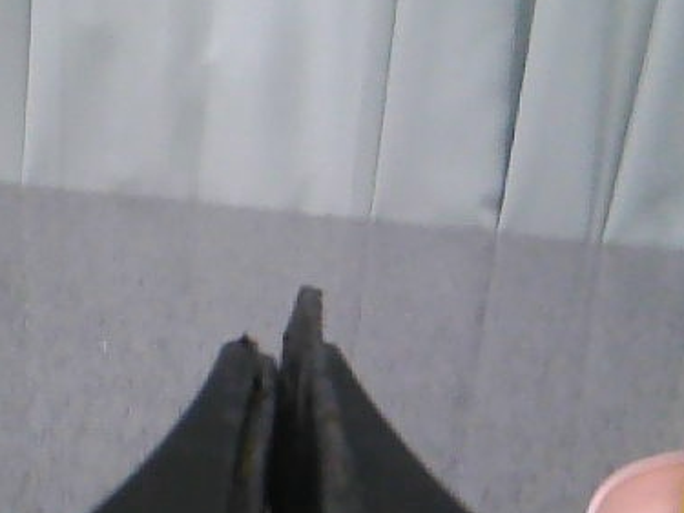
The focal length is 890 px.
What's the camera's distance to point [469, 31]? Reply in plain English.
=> Point [469, 31] appears at a camera distance of 77.4 centimeters.
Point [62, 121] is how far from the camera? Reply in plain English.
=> By my estimate, point [62, 121] is 79.4 centimeters from the camera.
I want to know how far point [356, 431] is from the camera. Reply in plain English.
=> Seen from the camera, point [356, 431] lies at a depth of 9.5 centimeters.
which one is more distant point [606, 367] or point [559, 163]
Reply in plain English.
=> Given point [606, 367] and point [559, 163], the farther one from the lens is point [559, 163].
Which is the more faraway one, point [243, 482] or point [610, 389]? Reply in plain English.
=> Comparing point [243, 482] with point [610, 389], the object at greater depth is point [610, 389].
